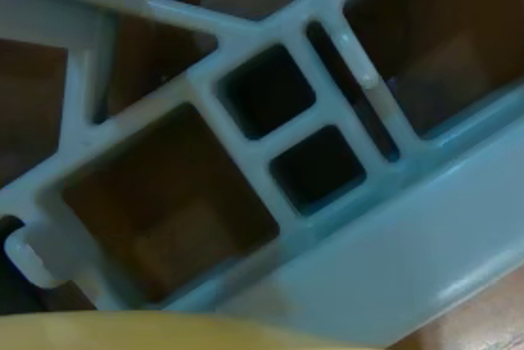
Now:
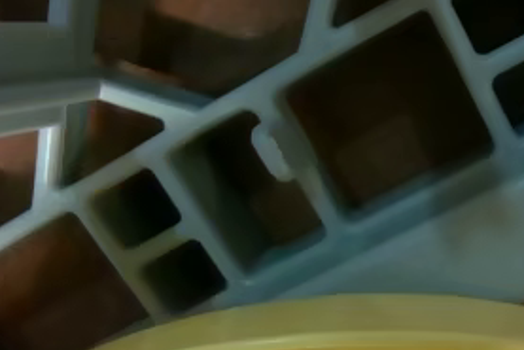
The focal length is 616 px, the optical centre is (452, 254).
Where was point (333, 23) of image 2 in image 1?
[94, 121]
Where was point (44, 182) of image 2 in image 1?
out of view
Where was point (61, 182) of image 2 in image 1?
out of view
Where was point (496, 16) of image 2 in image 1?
[283, 96]
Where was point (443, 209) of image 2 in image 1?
[220, 300]
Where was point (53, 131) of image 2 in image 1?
out of view
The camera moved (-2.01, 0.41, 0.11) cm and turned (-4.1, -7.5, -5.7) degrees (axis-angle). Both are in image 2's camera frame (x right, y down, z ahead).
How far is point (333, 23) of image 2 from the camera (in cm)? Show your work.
Same point in image 1: (94, 121)
Lens distortion: small
Without the rotation = (94, 121) rotated by (4.1, 7.5, 5.7) degrees = (205, 54)
Disparity in x = 205 − 333 = -128 px
Pixels from centre = 205 − 452 = -247 px
Depth = (focal length × move right − pixels from centre × move ahead) / disparity = (616 × (-2.01) − (-247) × 0.11) / (-128) = (-1238.16 − (-27.17)) / (-128) = -1210.99 / (-128) = 9.5 cm
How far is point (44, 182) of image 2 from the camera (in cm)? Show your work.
Same point in image 1: out of view, so can't triangulate
Estimated depth ≈ 9.9 cm
